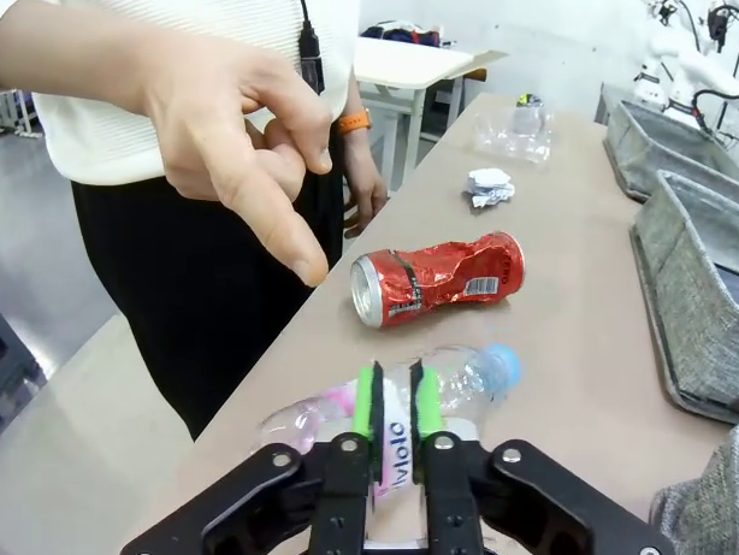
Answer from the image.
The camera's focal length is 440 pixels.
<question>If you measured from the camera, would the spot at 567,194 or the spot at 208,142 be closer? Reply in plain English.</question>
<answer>Of the spot at 567,194 and the spot at 208,142, the shallower in depth is the spot at 208,142.</answer>
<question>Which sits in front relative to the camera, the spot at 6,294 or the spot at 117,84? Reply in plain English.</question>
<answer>Checking the spot at 6,294 against the spot at 117,84, the one with less depth is the spot at 117,84.</answer>
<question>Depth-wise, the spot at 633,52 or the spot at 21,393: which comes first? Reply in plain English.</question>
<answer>Weighing the spot at 633,52 against the spot at 21,393 for camera distance, the nearer is the spot at 21,393.</answer>
